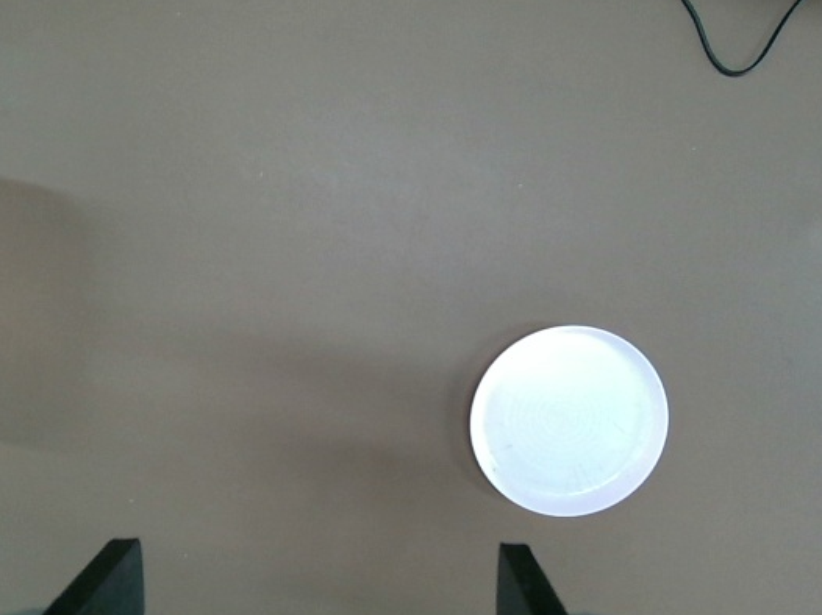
width of the white plate @ (569, 412) ... 7.4 in
the white plate @ (569, 412) camera range ... 23.1 in
